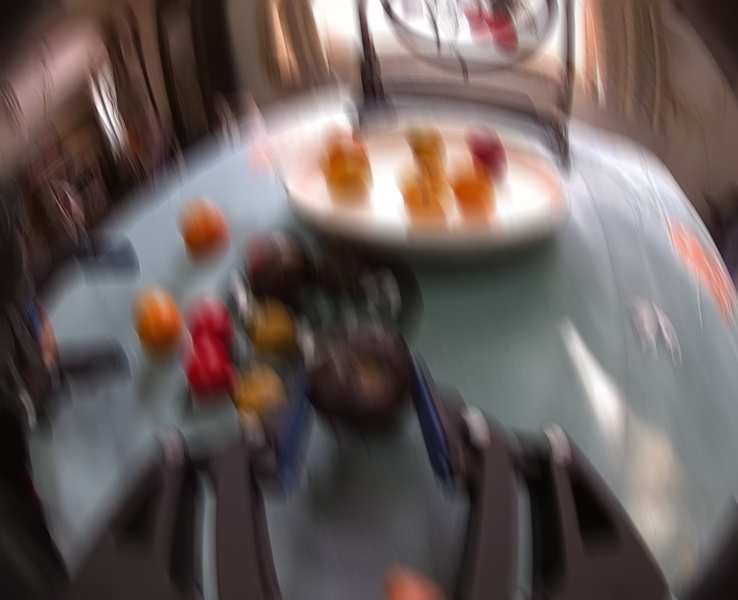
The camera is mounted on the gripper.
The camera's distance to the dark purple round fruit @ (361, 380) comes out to 10 cm.
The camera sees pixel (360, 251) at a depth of 18 cm.
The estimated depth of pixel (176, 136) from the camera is 135 cm.
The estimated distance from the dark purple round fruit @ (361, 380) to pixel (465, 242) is 9 cm.
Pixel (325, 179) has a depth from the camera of 23 cm.
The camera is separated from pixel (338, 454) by 12 cm.
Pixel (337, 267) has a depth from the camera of 17 cm.
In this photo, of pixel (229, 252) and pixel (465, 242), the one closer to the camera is pixel (465, 242).
